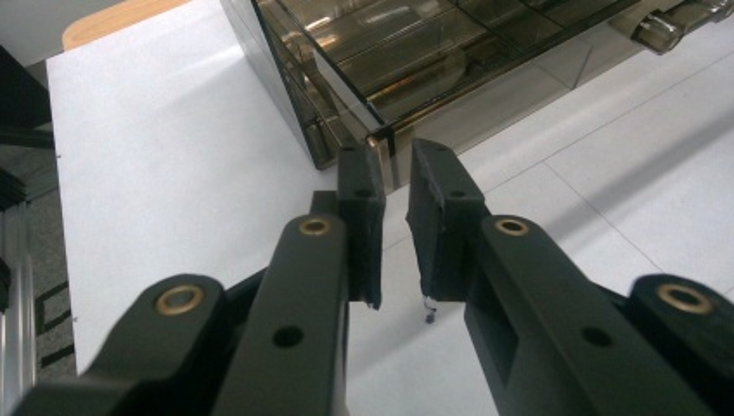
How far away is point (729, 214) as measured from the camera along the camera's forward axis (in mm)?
172

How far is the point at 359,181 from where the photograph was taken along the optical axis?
0.304 feet

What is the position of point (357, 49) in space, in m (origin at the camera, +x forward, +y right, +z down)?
(0.251, -0.006, -0.106)

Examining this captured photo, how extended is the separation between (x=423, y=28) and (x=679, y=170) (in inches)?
6.70

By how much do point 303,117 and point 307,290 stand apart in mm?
133

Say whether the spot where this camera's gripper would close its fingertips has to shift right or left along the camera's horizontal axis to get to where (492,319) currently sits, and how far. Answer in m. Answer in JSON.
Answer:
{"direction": "right", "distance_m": 0.021}

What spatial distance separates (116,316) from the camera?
0.602 ft

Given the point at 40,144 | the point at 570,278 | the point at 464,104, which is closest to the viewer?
the point at 570,278

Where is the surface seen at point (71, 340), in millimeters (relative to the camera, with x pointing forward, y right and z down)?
(852, -675, 302)

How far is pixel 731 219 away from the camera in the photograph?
0.562 feet

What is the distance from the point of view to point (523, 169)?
0.652ft

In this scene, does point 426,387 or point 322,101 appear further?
point 322,101

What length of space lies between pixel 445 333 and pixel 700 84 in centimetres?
20.7

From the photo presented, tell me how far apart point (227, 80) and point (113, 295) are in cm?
15.8

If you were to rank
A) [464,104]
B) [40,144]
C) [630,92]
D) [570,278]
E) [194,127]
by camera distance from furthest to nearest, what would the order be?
[40,144] > [194,127] > [630,92] > [464,104] > [570,278]

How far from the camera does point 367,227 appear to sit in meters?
0.087

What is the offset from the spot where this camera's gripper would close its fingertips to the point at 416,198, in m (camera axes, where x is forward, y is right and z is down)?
(0.001, 0.009, 0.002)

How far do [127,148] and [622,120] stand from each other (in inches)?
11.80

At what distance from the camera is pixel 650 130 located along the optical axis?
0.660 ft

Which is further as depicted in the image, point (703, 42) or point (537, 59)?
point (703, 42)

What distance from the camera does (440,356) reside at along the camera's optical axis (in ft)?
0.514

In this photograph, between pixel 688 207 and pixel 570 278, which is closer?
pixel 570 278

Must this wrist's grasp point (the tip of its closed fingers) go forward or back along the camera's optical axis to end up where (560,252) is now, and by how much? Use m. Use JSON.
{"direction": "back", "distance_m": 0.036}

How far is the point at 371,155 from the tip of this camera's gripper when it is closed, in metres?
0.012

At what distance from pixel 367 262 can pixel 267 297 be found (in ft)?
0.107

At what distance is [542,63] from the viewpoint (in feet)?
0.510

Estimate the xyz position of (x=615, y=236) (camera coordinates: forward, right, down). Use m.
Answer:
(0.174, 0.116, 0.013)
